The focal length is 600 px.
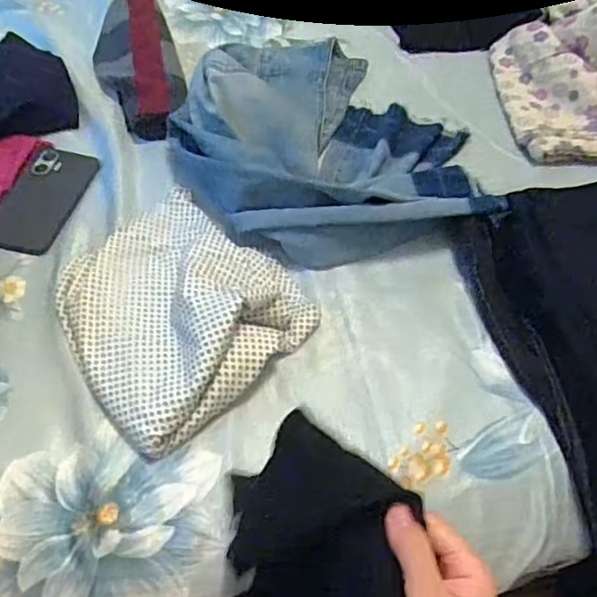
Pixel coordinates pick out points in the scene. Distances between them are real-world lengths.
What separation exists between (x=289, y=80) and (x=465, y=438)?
530 mm

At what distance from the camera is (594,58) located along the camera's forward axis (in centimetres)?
84.8

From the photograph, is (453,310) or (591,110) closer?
(453,310)

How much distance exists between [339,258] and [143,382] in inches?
9.96

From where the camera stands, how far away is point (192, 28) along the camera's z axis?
3.067ft

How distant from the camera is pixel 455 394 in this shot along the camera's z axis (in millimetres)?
575

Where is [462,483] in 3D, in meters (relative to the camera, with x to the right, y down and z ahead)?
(0.146, 0.164, 0.531)

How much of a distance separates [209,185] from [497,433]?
41.2 centimetres

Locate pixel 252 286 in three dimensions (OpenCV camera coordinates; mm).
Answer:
(-48, -13, 624)

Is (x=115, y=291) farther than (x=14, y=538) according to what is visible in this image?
Yes

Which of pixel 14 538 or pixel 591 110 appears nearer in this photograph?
pixel 14 538

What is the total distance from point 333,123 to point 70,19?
1.536 feet

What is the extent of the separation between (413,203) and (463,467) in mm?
278

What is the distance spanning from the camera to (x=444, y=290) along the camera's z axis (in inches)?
25.63

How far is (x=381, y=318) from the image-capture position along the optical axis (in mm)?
636

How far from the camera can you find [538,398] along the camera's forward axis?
570mm

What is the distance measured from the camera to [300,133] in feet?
2.386

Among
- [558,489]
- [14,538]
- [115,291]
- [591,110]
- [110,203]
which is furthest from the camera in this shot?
[591,110]

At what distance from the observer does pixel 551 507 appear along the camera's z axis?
53.6cm

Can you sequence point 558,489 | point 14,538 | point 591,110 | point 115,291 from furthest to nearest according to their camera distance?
point 591,110 → point 115,291 → point 558,489 → point 14,538

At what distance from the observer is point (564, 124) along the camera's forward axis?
0.804m

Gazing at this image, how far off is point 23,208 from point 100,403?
0.288m

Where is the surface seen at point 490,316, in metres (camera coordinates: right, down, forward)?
(0.201, 0.019, 0.627)
